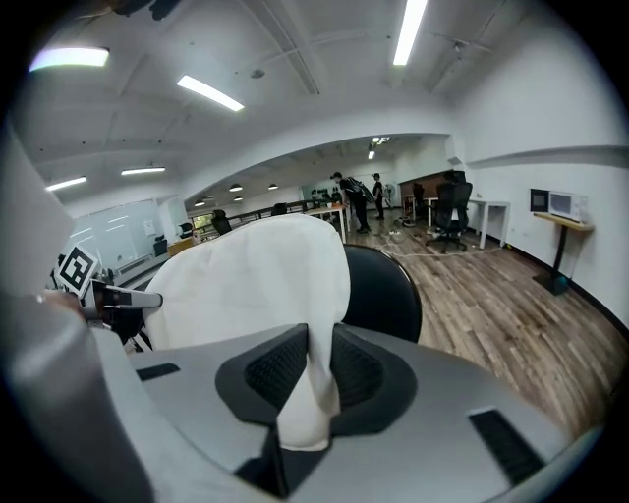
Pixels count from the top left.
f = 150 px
In this image, the depth of the spot at (200, 179) is roughly 2.64 metres.
When the spot at (419, 221) and the spot at (246, 142) are compared by distance to the camera, the closer is the spot at (246, 142).
The spot at (355, 189) appears at a camera distance of 2.47 metres.
The spot at (390, 133) has a depth from the camera of 1.76 metres.
From where the picture was taken, the spot at (413, 225) is about 2.67 metres away.
The spot at (233, 137) appears at a camera distance of 2.17 metres.
